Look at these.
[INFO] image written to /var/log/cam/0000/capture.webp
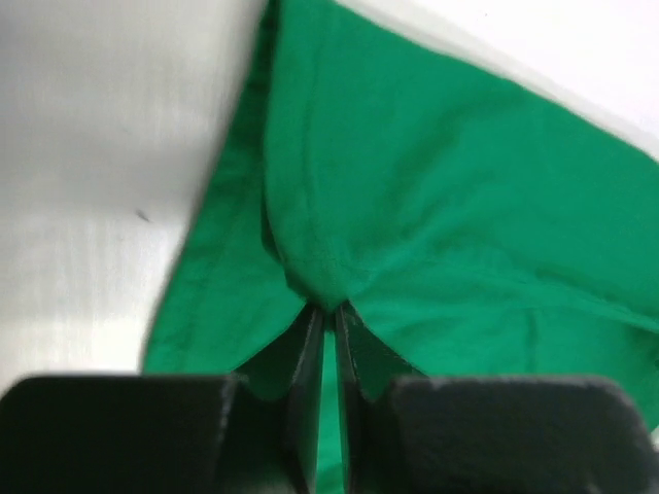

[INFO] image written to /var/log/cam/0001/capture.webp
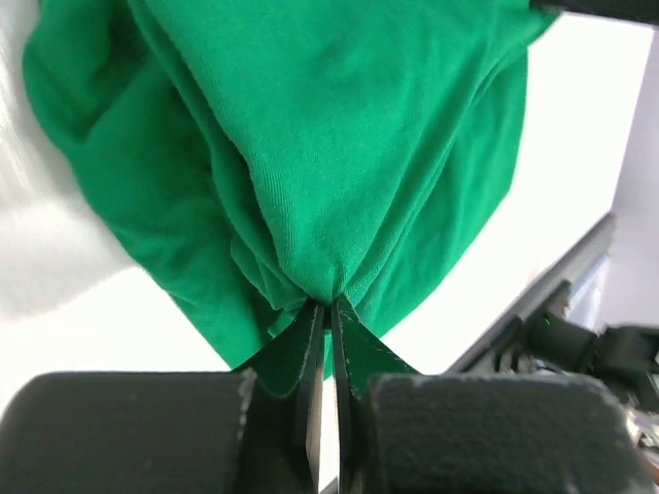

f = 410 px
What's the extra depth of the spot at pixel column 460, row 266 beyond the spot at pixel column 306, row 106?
181 millimetres.
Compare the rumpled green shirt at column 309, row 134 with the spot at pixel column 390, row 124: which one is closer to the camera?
The rumpled green shirt at column 309, row 134.
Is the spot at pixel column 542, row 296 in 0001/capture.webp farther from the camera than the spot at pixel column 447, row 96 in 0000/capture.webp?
Yes.
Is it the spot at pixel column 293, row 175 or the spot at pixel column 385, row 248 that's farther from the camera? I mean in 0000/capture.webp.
The spot at pixel column 385, row 248.
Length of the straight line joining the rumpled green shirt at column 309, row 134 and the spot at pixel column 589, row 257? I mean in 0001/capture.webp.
622 millimetres.
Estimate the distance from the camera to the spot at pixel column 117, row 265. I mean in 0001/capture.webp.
148 millimetres.
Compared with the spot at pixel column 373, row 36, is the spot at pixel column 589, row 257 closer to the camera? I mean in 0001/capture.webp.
No.
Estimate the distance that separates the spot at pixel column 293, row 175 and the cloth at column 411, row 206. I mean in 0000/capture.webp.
65 millimetres.
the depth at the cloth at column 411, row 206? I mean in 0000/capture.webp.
204 millimetres.
